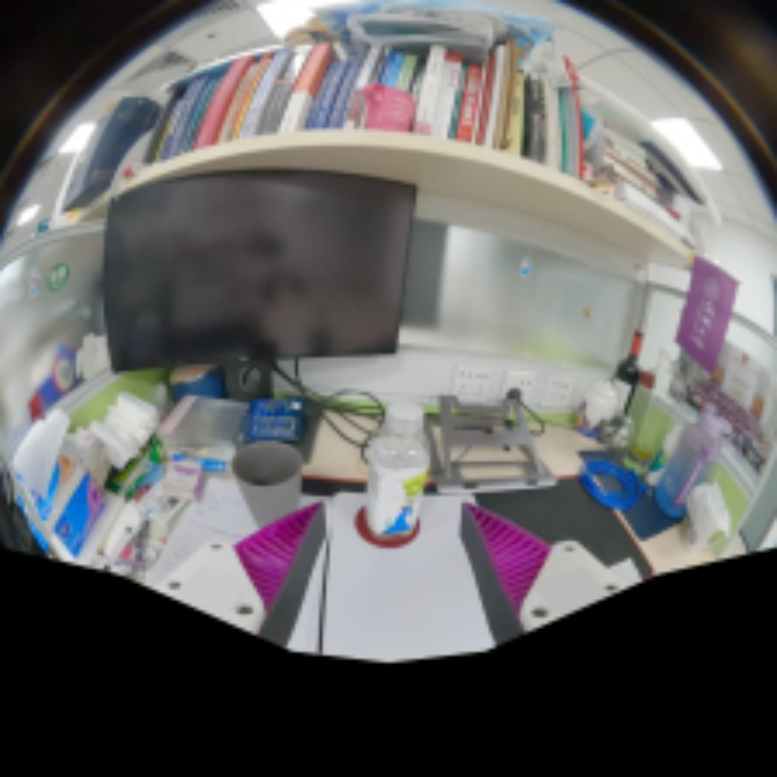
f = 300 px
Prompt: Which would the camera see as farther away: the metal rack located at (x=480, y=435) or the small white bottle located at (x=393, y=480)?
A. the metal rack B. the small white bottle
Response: A

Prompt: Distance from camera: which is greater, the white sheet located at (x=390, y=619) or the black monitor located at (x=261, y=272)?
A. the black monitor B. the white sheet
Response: A

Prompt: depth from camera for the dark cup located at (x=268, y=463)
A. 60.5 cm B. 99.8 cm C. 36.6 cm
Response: C

